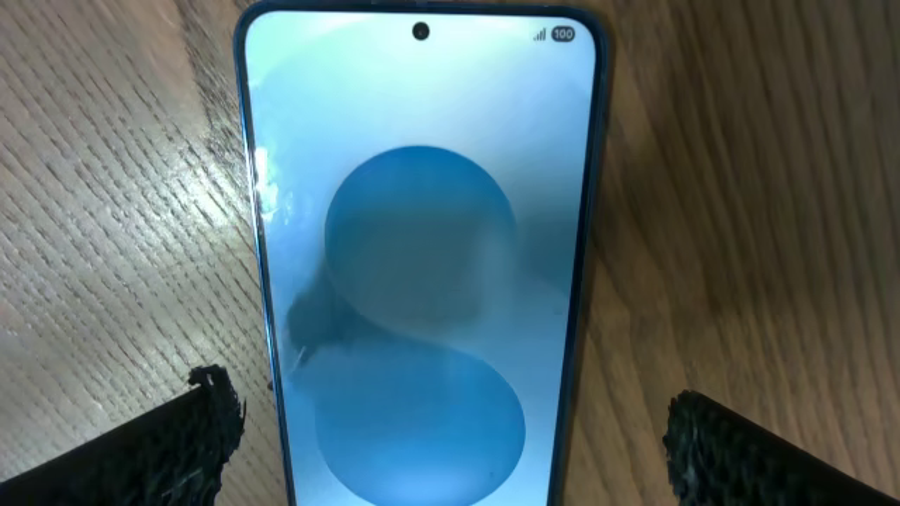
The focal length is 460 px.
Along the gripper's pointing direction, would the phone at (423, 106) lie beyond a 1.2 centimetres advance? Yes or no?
yes

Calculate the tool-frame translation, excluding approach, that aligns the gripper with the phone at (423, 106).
left 0.5 centimetres, up 5.8 centimetres

